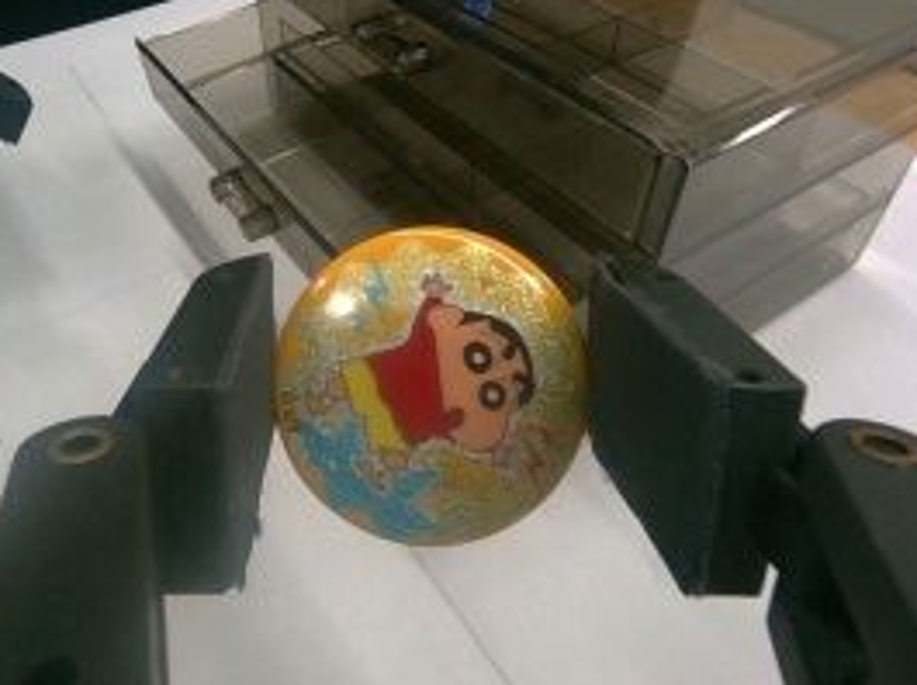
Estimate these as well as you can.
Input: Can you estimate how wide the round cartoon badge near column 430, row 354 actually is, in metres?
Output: 0.037 m
